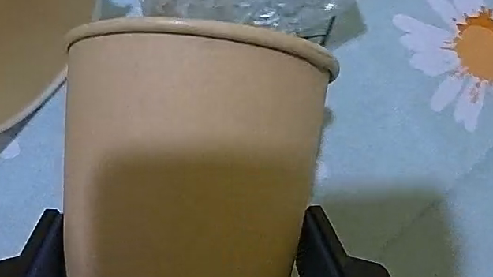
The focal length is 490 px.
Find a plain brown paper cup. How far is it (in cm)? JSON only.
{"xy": [194, 126], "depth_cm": 9.1}
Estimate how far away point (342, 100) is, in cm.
15.6
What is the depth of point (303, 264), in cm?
11.0
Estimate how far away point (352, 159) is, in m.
0.150
